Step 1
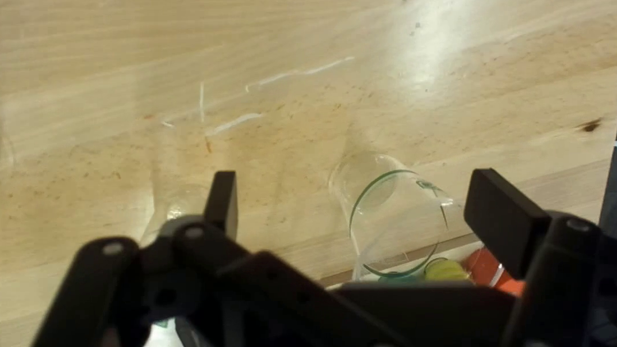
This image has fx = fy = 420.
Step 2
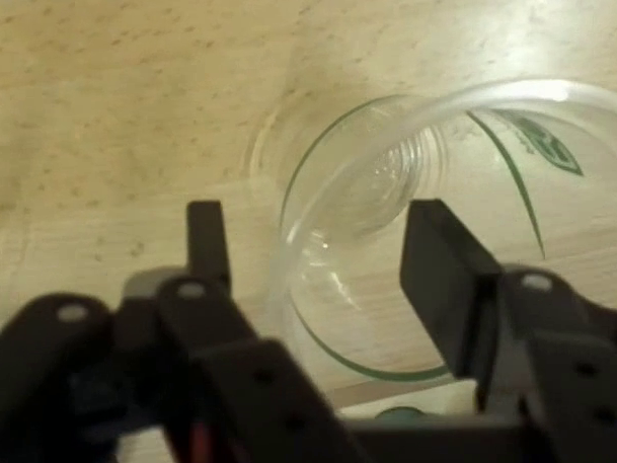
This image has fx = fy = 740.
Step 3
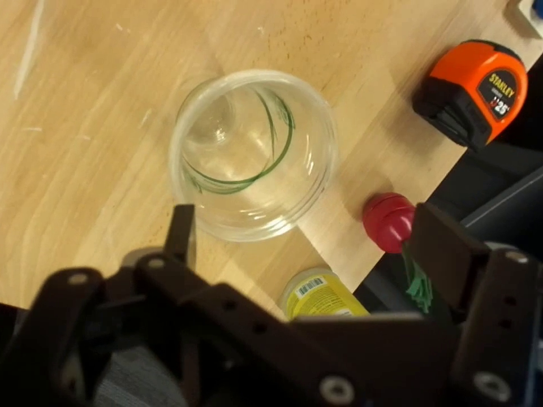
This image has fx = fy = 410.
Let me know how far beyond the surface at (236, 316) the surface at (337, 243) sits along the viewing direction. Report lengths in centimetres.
35.3 centimeters
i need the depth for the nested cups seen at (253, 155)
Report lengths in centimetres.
35.1 centimeters
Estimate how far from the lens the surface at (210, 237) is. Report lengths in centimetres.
37.4 centimeters
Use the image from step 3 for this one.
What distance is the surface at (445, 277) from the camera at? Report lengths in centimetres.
14.5 centimeters
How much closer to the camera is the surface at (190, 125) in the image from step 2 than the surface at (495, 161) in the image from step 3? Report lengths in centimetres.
111.1 centimeters
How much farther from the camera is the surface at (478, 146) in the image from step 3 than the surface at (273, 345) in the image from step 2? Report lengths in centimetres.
27.9 centimeters
